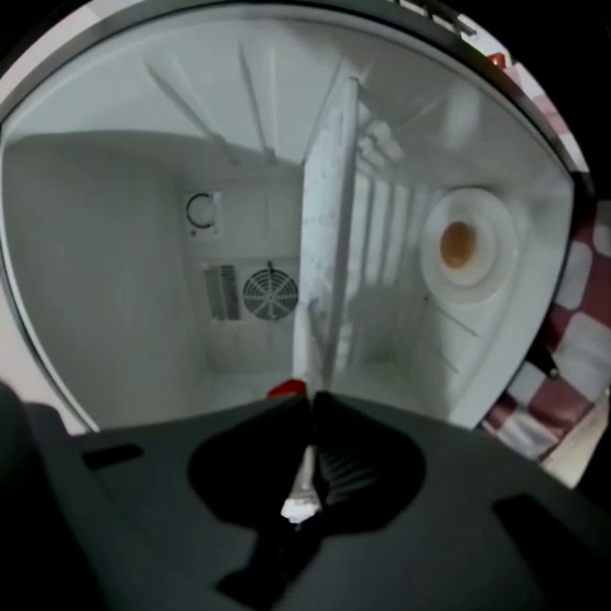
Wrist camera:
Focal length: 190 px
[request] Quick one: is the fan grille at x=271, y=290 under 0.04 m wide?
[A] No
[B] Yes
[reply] [A]
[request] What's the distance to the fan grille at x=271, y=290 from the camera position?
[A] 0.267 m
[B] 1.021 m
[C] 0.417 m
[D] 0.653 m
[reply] [A]
